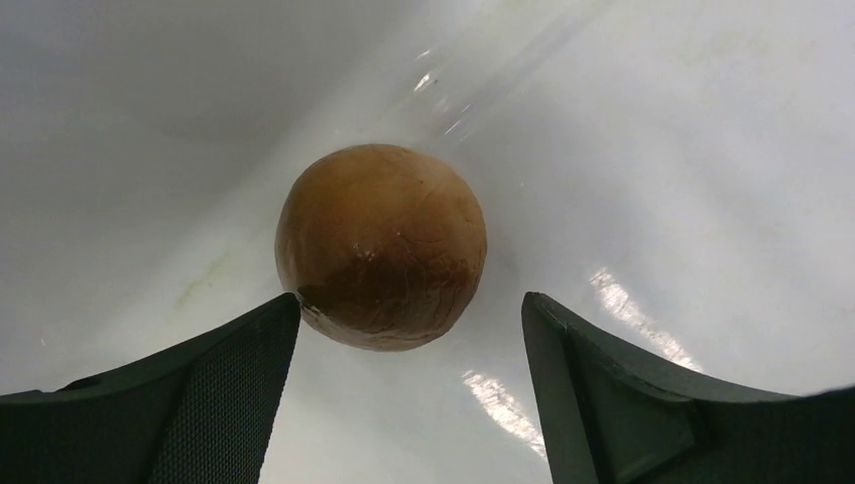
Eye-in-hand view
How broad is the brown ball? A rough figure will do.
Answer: Approx. 0.07 metres
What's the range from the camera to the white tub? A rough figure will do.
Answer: Approx. 0.15 metres
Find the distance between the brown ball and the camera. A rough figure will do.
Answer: Approx. 0.13 metres
